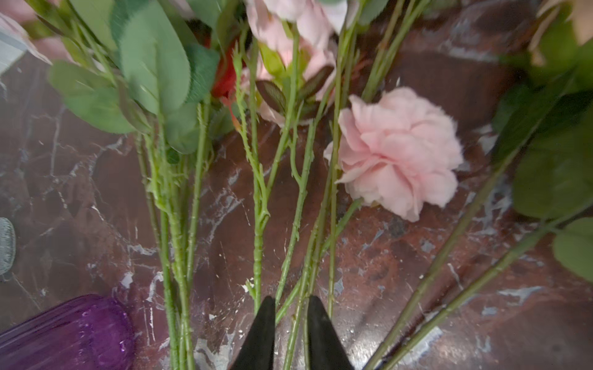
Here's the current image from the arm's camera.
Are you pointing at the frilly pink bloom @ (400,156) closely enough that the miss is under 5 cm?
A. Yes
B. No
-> B. No
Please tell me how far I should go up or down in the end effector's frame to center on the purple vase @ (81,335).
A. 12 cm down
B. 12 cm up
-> A. 12 cm down
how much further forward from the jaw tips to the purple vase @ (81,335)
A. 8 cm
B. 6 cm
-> B. 6 cm
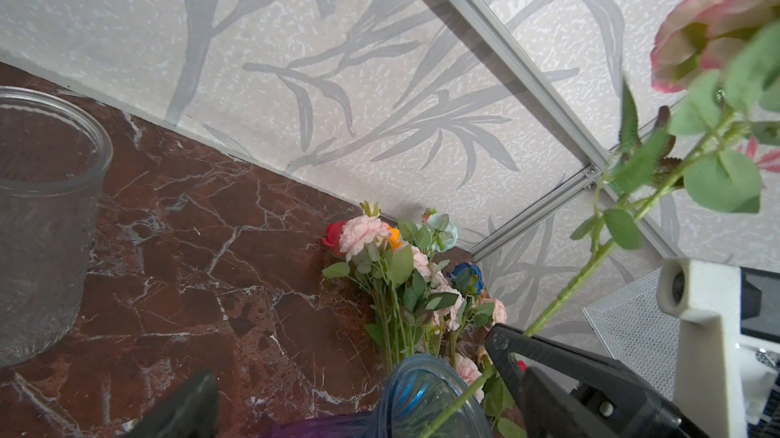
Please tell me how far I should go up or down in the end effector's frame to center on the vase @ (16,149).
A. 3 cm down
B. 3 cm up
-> B. 3 cm up
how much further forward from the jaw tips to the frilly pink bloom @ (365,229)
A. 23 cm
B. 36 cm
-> B. 36 cm
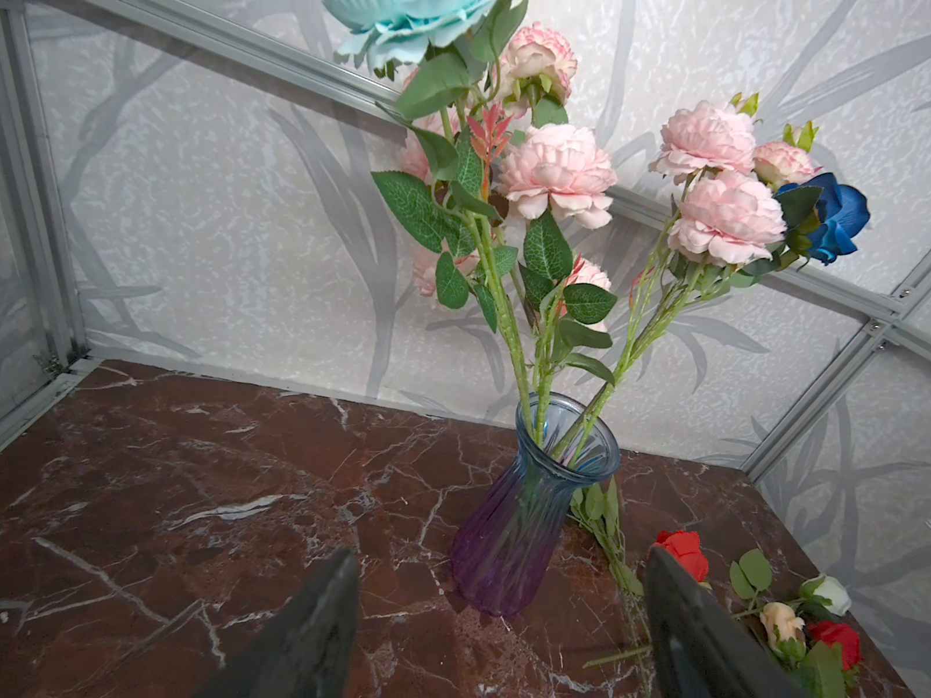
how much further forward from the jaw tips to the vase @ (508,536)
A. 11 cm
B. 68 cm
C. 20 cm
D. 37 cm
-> C. 20 cm
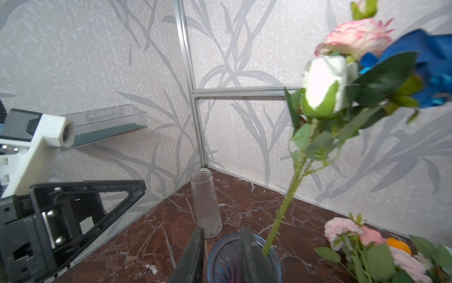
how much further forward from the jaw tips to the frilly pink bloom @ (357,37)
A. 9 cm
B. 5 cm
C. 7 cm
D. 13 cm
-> D. 13 cm
